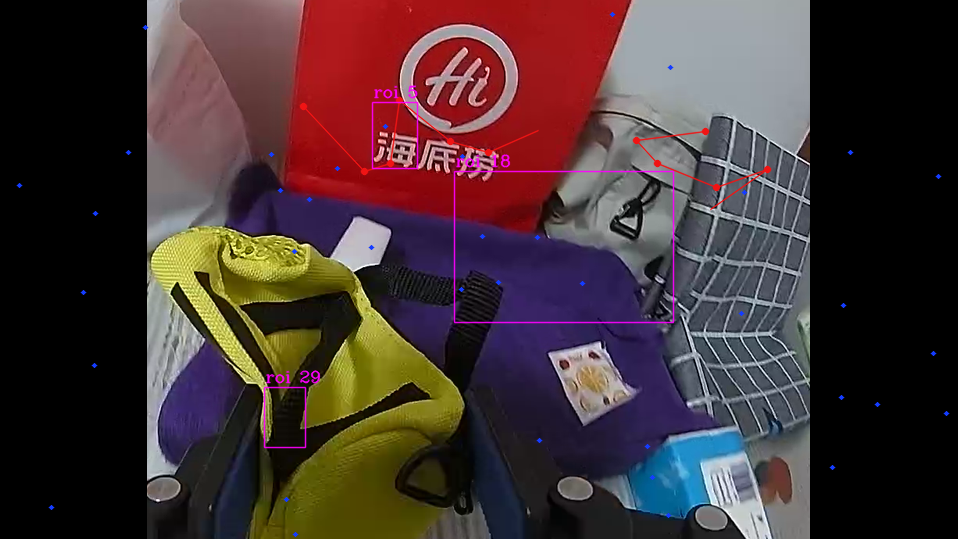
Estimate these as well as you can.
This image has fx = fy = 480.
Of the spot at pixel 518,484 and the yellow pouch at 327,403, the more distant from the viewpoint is the yellow pouch at 327,403.
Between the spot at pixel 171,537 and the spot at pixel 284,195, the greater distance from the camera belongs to the spot at pixel 284,195.
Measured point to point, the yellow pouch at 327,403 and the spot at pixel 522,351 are 27.0 cm apart.
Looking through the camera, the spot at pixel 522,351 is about 37.2 cm away.
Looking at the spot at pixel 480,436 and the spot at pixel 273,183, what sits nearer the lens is the spot at pixel 480,436.
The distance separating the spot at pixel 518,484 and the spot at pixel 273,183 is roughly 33.2 cm.
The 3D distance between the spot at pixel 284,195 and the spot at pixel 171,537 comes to 32.6 cm.
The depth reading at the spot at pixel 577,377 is 37.0 cm.
